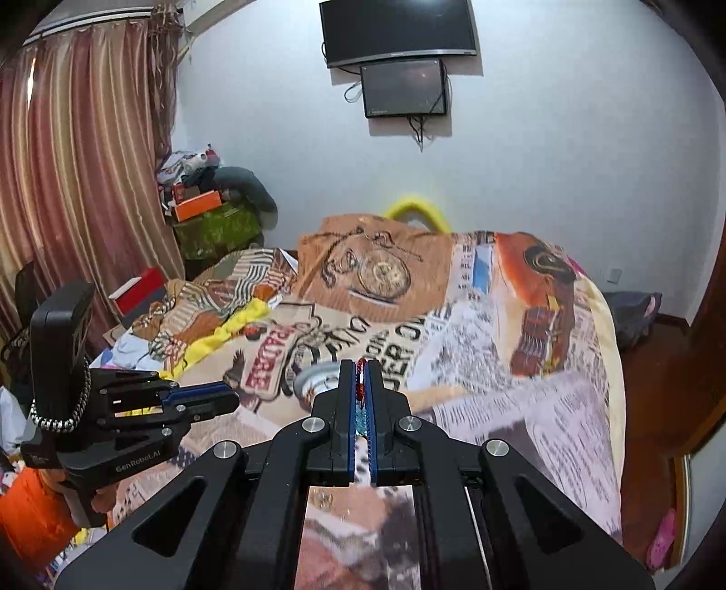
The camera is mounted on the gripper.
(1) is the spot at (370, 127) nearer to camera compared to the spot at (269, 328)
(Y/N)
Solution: N
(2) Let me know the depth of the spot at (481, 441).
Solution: 252 millimeters
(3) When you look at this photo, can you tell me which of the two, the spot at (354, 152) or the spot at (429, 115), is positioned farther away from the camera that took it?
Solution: the spot at (354, 152)
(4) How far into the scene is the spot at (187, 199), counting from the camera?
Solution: 1328 millimeters
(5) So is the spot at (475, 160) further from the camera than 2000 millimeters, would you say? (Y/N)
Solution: N
